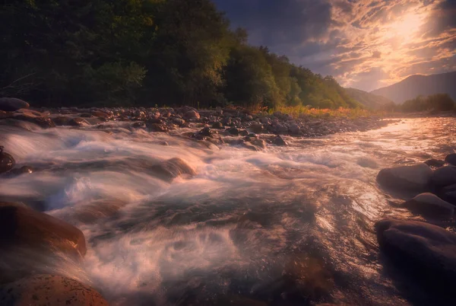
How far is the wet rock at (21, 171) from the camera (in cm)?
367.4
